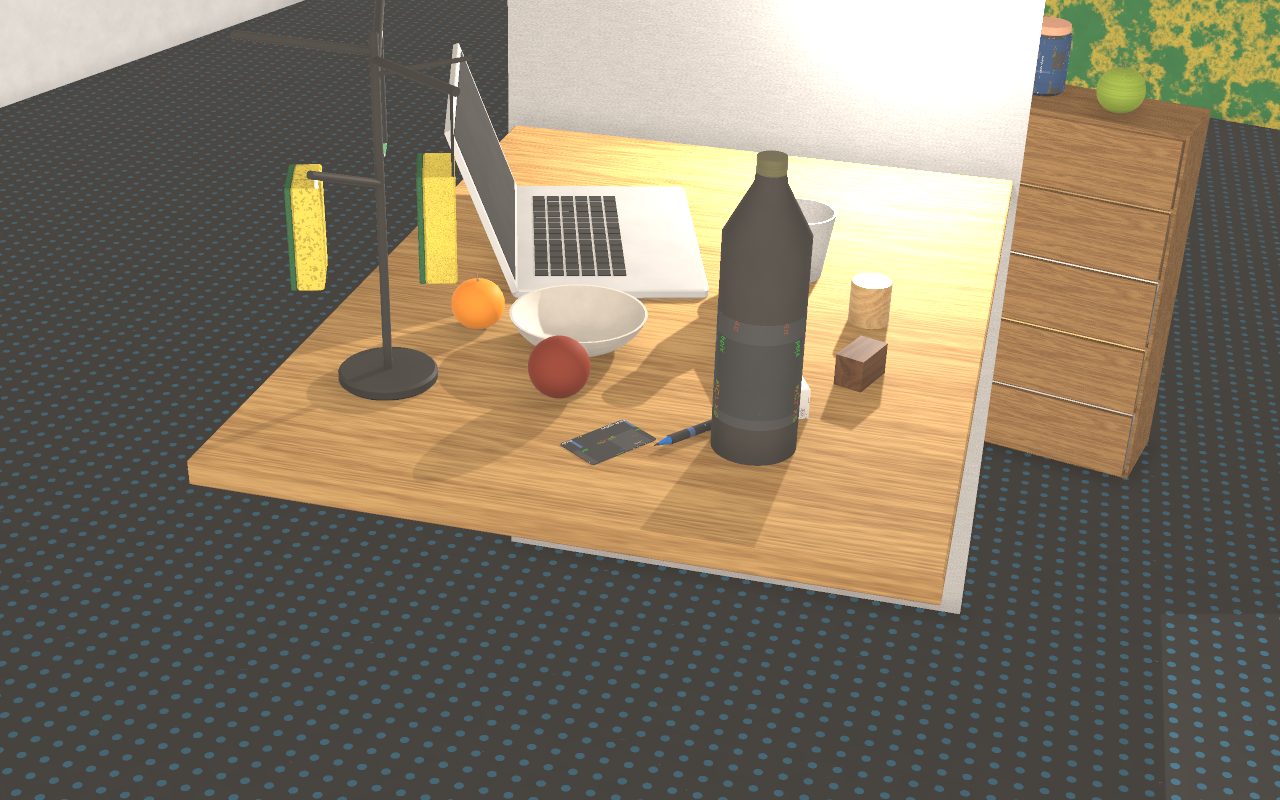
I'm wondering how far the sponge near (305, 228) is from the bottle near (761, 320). 0.46 meters
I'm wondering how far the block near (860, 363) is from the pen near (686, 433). 0.22 meters
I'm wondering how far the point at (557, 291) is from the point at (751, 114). 0.64 meters
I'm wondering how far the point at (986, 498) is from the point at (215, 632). 1.38 meters
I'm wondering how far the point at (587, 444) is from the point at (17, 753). 1.17 meters
